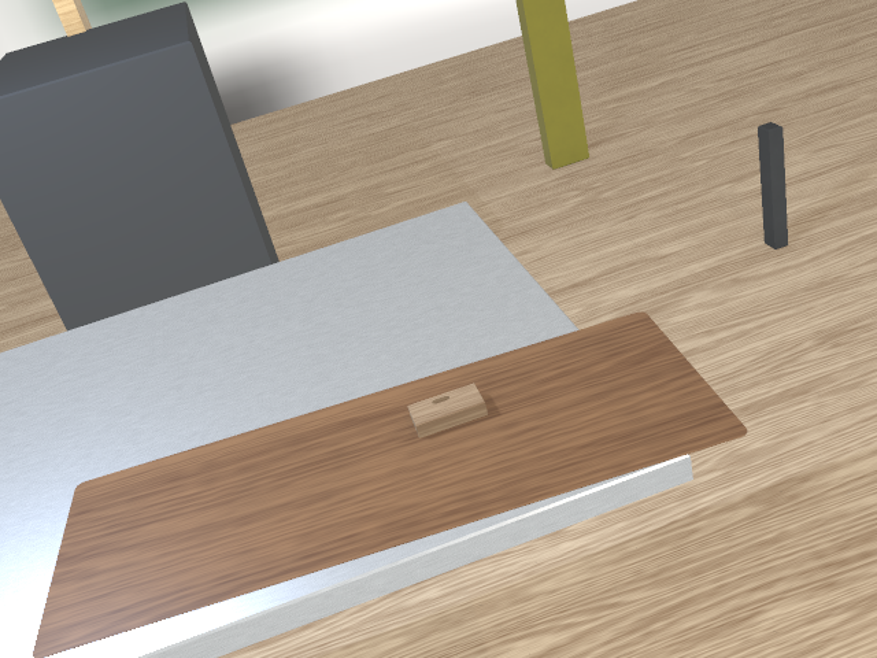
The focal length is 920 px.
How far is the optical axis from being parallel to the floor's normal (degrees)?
61°

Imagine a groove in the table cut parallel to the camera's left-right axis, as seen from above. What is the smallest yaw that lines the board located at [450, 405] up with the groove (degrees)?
14°

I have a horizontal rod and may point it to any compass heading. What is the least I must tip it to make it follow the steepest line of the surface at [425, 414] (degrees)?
1°

